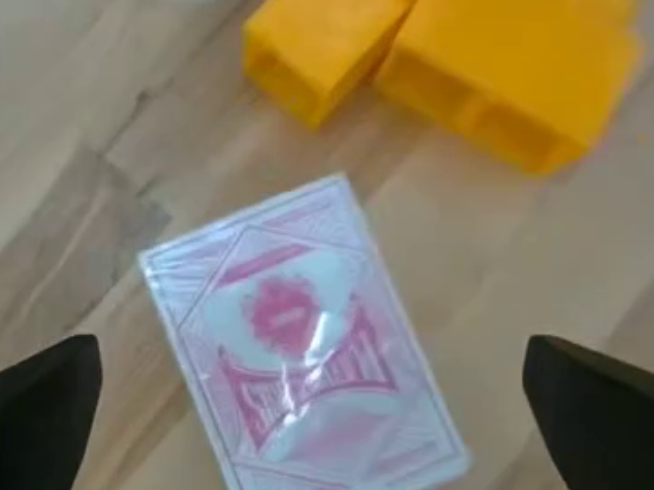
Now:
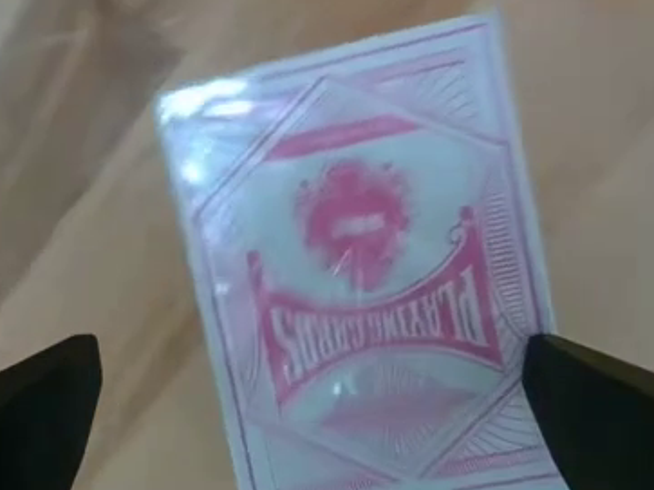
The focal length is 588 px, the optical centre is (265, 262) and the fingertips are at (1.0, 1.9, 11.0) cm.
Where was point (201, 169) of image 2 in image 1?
[177, 299]
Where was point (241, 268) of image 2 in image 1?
[214, 360]
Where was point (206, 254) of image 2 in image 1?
[189, 354]
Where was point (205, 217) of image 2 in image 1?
[184, 330]
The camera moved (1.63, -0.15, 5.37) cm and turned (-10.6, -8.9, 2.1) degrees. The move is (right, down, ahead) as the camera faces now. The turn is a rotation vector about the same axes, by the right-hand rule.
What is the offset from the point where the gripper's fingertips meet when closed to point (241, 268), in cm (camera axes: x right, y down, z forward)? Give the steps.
Same point in image 1: (214, 360)
Lens distortion: small
Without the rotation = (214, 360) rotated by (10.6, 8.9, -2.1) degrees = (307, 250)
Disparity in x = 307 − 241 = 66 px
Pixels from centre = 307 − 265 = 42 px
Depth = (focal length × move right − pixels from centre × move ahead) ÷ disparity = (588 × 1.63 − 42 × 5.37) ÷ 66 = (958.44 − 225.54) ÷ 66 = 732.9 ÷ 66 = 11.1 cm
Right of the camera = (x − centre x) × depth ÷ focal length = (241 − 265) × 11.1 ÷ 588 = -0.5 cm
Down from the camera = (y − centre y) × depth ÷ focal length = (268 − 262) × 11.1 ÷ 588 = 0.1 cm
From the fingertips = (right, down, depth) − fingertips = (-0.5, 0.1, 11.1) − (1.0, 1.9, 11.0) = (-1.5, -1.8, 0.1) cm
Between the fingers? maybe
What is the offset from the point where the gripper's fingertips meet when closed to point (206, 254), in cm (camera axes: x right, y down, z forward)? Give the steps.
Same point in image 1: (189, 354)
Lens distortion: small
Without the rotation = (189, 354) rotated by (10.6, 8.9, -2.1) degrees = (283, 245)
Disparity in x = 283 − 206 = 77 px
Pixels from centre = 283 − 265 = 18 px
Depth = (focal length × move right − pixels from centre × move ahead) ÷ disparity = (588 × 1.63 − 18 × 5.37) ÷ 77 = (958.44 − 96.66) ÷ 77 = 861.78 ÷ 77 = 11.2 cm
Right of the camera = (x − centre x) × depth ÷ focal length = (206 − 265) × 11.2 ÷ 588 = -1.1 cm
Down from the camera = (y − centre y) × depth ÷ focal length = (254 − 262) × 11.2 ÷ 588 = -0.2 cm
From the fingertips = (right, down, depth) − fingertips = (-1.1, -0.2, 11.2) − (1.0, 1.9, 11.0) = (-2.1, -2.1, 0.2) cm
Between the fingers? no
